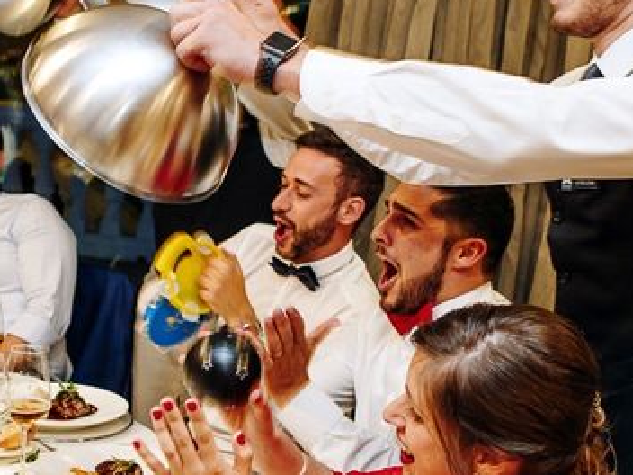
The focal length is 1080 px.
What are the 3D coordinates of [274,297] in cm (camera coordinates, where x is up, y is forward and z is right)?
(-15, 278, -11)

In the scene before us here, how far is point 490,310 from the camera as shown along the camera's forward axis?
1.27m

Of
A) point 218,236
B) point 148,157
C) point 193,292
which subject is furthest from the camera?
point 218,236

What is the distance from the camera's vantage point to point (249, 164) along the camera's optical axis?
10.9 ft

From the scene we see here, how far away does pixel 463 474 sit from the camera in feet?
4.02

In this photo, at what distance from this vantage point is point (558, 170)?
4.36ft

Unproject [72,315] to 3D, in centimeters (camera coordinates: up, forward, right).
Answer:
(-22, 308, -70)

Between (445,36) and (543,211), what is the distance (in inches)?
22.1

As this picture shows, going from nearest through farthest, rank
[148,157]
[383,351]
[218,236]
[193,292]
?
1. [148,157]
2. [193,292]
3. [383,351]
4. [218,236]

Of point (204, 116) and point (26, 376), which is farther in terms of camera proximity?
point (26, 376)

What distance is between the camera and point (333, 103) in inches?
51.8

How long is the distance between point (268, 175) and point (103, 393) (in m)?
1.25

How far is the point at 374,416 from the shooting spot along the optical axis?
2165mm

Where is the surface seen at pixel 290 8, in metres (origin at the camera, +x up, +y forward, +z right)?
(0.74, 3.56, -0.09)

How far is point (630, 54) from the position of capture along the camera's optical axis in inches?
60.9

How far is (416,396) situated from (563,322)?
0.19m

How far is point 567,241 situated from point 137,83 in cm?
78

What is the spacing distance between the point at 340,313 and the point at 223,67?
1440mm

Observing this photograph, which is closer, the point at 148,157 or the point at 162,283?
the point at 148,157

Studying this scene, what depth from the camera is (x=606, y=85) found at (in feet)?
4.32

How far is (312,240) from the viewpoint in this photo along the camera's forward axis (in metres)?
2.61

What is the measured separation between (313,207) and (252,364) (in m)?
1.08
